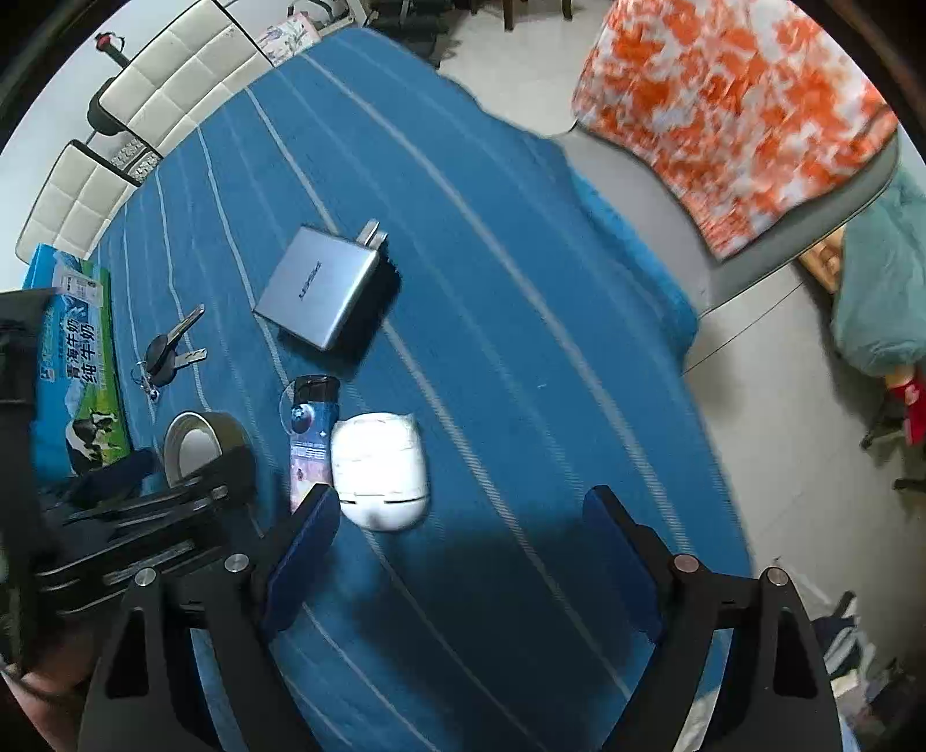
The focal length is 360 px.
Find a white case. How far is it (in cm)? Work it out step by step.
Location: (382, 469)
Edge pixels: (371, 413), (386, 532)
Size in pixels = √((386 - 371)² + (532 - 413)²) = 120 px
Actual size ≈ 5.6 cm
Depth = focal length · actual size / size in pixels = 360 · 5.6 / 120 = 16.8 cm
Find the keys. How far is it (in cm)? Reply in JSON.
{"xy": [168, 353], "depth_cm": 20.2}
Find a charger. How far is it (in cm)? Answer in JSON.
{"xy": [324, 290], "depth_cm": 15.6}
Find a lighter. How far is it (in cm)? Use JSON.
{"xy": [313, 440], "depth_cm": 17.1}
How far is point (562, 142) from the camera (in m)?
0.477
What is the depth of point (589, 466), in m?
0.160
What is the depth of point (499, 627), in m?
0.158
